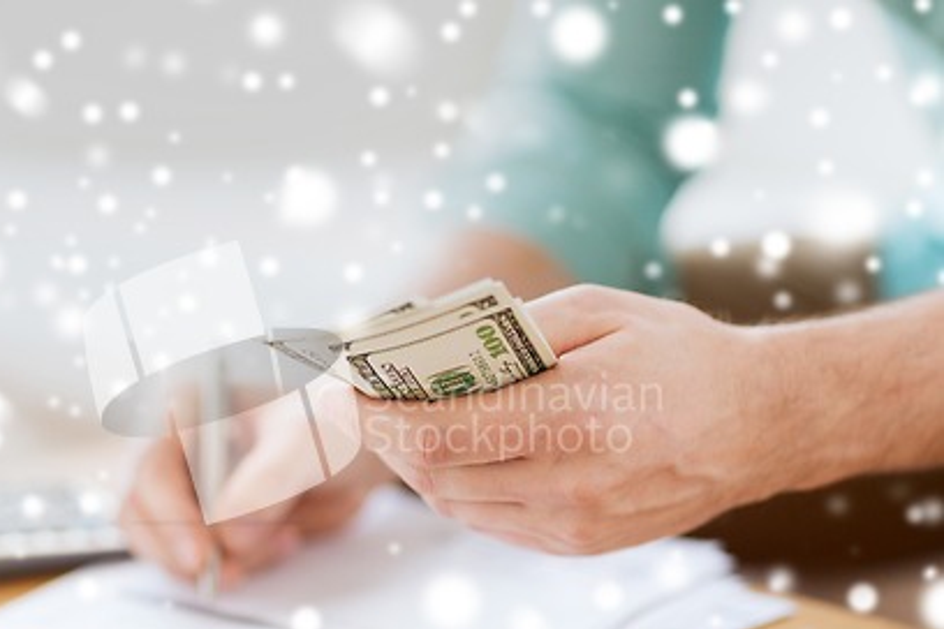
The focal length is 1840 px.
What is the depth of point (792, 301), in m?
0.90
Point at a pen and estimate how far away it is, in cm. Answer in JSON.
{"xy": [214, 465], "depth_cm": 77.6}
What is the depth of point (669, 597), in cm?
72.0
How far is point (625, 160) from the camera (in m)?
0.93
